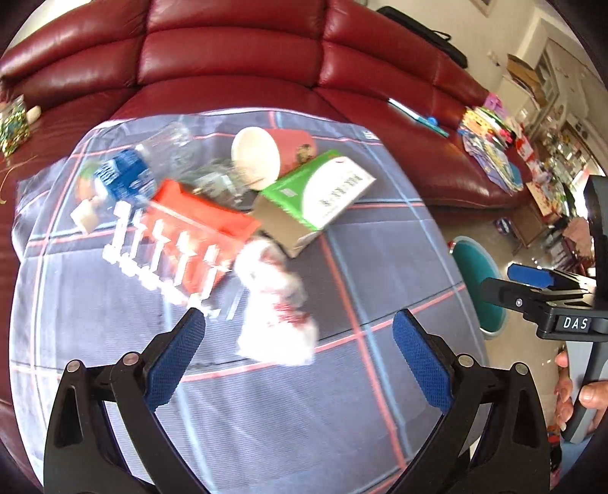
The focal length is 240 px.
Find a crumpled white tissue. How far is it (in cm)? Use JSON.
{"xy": [277, 304], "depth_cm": 17.2}
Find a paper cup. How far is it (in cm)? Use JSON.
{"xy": [262, 155], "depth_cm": 23.3}
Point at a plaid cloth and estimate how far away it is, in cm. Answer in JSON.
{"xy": [266, 399], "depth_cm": 15.5}
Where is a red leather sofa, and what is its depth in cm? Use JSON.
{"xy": [235, 57], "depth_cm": 60.8}
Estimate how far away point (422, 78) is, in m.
0.894
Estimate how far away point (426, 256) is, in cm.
28.7
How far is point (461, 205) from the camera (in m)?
0.766
